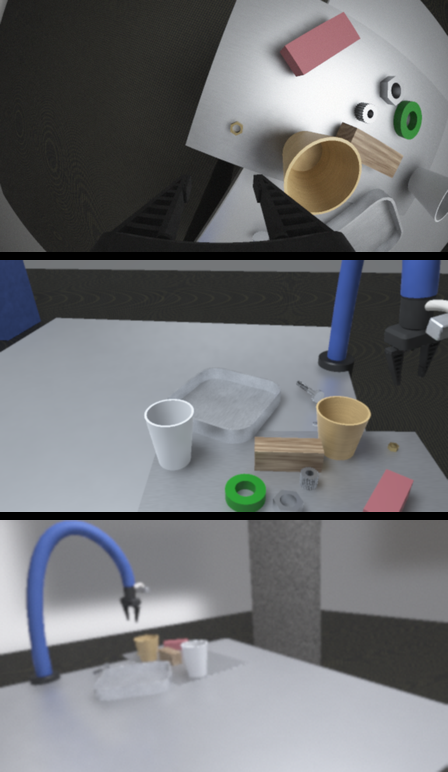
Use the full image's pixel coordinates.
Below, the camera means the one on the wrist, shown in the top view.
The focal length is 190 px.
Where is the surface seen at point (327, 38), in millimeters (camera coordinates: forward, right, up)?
(177, 120, 101)

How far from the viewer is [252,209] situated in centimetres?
27.4

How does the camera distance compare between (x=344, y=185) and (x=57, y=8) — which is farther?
(x=57, y=8)

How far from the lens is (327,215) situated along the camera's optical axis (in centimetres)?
26.1

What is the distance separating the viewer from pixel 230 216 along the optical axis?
0.28 metres

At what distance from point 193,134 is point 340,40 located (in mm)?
228

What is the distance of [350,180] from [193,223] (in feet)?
1.34

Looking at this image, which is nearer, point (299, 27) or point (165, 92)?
point (299, 27)

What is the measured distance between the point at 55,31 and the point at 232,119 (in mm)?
1816

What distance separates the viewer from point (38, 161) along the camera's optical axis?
1.31 m

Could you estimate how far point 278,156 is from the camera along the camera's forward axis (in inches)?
9.84

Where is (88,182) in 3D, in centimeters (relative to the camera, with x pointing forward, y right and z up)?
(119.7, -110.9, -46.7)

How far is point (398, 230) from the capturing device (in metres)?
0.23

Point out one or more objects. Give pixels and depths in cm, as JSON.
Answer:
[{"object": "gear", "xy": [362, 111], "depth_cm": 20.1}, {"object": "nut", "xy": [234, 132], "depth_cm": 24.5}, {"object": "block", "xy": [371, 150], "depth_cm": 18.9}, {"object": "cup", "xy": [320, 171], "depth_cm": 22.6}, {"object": "bolt", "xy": [260, 236], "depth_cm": 26.8}]

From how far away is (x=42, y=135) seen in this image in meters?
1.21

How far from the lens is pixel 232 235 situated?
0.29 meters

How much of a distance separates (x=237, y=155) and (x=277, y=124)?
0.07 meters

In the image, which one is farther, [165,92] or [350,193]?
[165,92]
